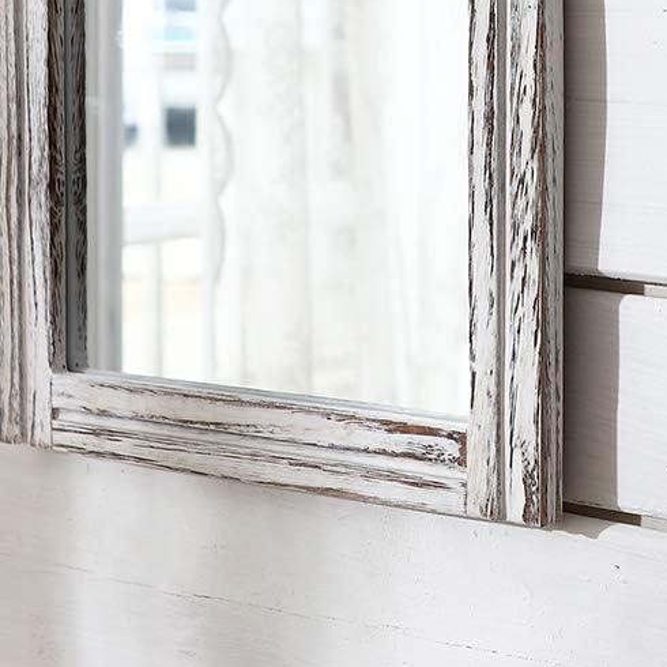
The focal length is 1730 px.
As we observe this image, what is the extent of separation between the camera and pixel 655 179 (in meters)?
0.88

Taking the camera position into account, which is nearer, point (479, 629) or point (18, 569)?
point (479, 629)

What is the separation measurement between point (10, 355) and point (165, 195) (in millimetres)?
199

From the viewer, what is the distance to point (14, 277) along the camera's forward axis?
3.55 ft

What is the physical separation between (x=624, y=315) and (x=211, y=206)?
1.66 ft

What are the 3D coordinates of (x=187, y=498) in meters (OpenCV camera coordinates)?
(-0.09, 0.10, 1.06)

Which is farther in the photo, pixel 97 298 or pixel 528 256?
pixel 97 298

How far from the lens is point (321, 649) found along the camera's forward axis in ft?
3.37

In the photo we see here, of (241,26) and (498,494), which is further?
(241,26)

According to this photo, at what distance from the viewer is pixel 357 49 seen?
1.51 m

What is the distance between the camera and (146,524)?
3.55 feet

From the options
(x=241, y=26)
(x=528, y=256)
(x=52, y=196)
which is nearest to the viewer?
(x=528, y=256)

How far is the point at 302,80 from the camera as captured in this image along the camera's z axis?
1514 millimetres

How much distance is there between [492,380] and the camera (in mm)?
908

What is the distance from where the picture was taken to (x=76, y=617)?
112 centimetres

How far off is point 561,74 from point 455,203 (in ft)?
1.60

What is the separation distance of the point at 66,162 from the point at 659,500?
1.36 feet

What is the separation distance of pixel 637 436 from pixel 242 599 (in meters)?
0.28

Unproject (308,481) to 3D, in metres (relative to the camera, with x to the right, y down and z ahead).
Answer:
(-0.01, 0.08, 0.98)

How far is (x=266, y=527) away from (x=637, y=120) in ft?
1.10

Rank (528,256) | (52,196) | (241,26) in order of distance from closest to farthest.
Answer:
(528,256) → (52,196) → (241,26)

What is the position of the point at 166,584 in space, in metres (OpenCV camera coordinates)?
(-0.10, 0.15, 1.08)

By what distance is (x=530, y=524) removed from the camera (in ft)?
2.99
